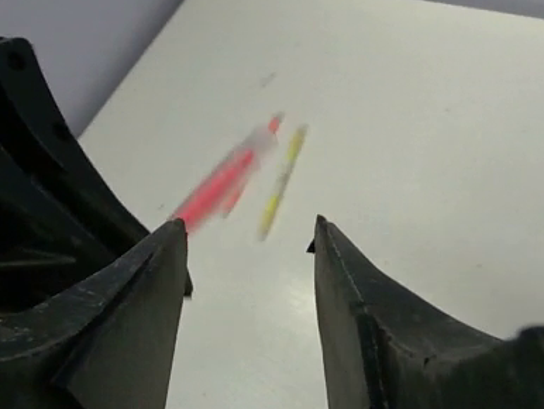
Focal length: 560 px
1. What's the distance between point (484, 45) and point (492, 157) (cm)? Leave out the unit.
15.1
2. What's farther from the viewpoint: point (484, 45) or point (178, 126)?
point (178, 126)
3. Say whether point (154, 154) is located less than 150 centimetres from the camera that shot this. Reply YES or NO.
YES.
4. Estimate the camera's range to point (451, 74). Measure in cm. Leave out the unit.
62.8
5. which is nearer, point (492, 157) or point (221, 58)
point (492, 157)
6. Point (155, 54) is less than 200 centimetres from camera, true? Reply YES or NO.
YES.
